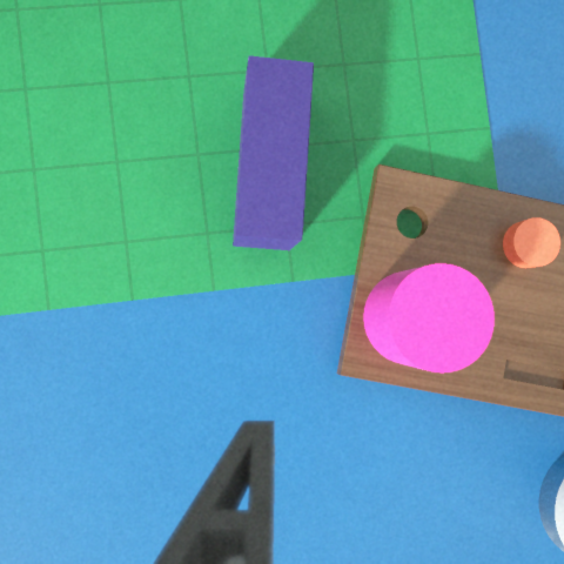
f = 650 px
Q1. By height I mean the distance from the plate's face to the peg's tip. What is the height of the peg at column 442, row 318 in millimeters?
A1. 43

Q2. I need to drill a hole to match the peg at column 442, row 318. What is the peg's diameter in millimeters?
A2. 43

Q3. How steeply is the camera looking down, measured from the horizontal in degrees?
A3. 83

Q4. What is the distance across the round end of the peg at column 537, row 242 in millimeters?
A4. 22

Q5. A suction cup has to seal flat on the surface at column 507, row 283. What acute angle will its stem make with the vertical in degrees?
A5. 0

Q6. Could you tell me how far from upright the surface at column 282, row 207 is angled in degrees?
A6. 90

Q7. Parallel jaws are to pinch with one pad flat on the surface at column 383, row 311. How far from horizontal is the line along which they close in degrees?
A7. 1

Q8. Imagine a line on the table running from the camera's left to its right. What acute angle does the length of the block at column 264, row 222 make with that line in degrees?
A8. 86

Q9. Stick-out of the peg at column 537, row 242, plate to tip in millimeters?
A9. 11

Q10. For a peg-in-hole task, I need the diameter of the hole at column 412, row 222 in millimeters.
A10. 15

